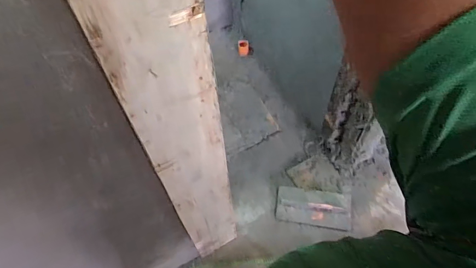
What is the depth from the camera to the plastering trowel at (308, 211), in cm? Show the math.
Edges: (276, 203), (351, 213)
True size across the line of sight: about 34.9 cm
Size in the image = sqrt((351 - 276)^2 + (213 - 203)^2) = 76 px
Focal length: about 350 px
Depth = focal length * true size / size in the image = 350 * 34.9 / 76 = 160.7 cm
